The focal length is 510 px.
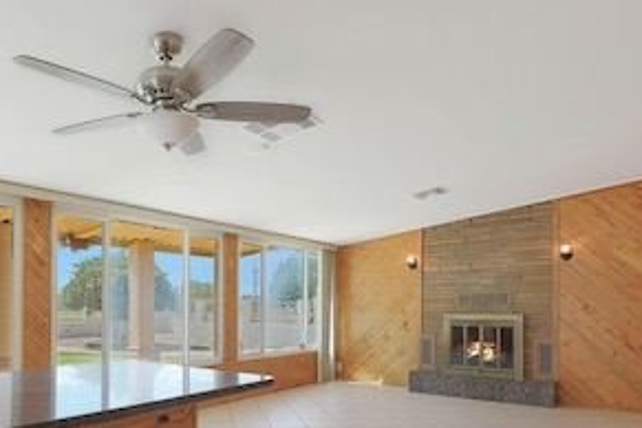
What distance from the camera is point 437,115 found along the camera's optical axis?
12.9 feet

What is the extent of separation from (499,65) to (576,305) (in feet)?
15.6

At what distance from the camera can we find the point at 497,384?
6.96m

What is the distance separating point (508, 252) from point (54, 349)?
5997 mm

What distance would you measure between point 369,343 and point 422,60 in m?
6.05

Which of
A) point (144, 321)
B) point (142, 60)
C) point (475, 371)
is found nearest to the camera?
point (142, 60)

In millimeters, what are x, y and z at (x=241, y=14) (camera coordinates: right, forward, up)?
(-381, 2354, 828)

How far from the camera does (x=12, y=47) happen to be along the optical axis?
2.26 m

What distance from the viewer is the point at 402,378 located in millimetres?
7962

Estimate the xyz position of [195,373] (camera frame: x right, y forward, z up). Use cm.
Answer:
(-78, 288, -98)

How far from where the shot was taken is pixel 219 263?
675 centimetres

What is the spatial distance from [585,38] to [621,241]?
4.52 m

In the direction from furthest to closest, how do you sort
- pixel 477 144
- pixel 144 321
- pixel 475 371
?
pixel 475 371
pixel 144 321
pixel 477 144

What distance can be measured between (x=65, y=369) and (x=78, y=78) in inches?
77.3

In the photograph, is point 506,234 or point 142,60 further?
point 506,234

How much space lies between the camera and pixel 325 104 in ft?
11.3

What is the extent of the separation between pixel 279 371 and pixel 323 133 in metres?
4.49

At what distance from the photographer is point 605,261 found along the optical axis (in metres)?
6.93

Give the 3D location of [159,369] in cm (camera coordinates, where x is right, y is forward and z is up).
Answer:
(-107, 307, -103)

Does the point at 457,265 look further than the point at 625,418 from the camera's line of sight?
Yes

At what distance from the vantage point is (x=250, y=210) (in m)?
6.11

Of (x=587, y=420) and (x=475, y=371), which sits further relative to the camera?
(x=475, y=371)

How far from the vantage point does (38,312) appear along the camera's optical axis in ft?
13.7
